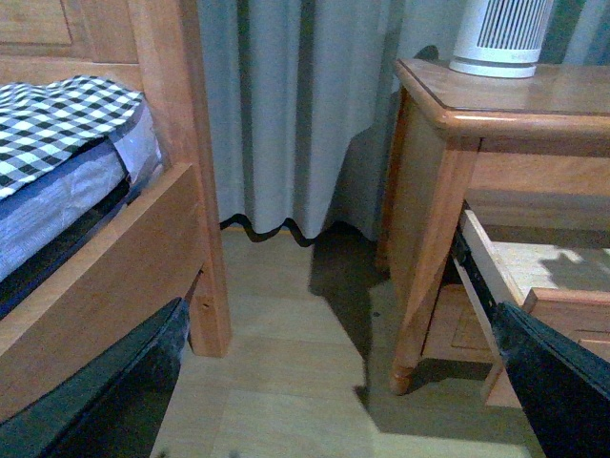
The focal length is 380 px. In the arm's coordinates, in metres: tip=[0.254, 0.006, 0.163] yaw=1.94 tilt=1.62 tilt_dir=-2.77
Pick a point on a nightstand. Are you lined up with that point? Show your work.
Nightstand: pixel (438, 191)
Where the gripper would land if lowered vertically: below the picture
Gap right in the picture ~ 0.149 m
Gap up in the picture ~ 0.329 m
Picture right, in the arm's axes = (cos(yaw), sin(yaw)) = (cos(1.94), sin(1.94)) = (-0.361, 0.933)
Picture up, in the arm's axes = (-sin(yaw), cos(yaw)) = (-0.933, -0.361)
Move = gap right * picture right + gap up * picture up = 0.149 * (-0.361, 0.933) + 0.329 * (-0.933, -0.361) = (-0.361, 0.020) m
Goal = tip + move = (0.254, 0.006) + (-0.361, 0.020) = (-0.107, 0.026) m
Length of the move = sqrt((-0.361)**2 + 0.020**2) = 0.362 m
Lined up (within 0.02 m)? 0.362 >= 0.02, so no
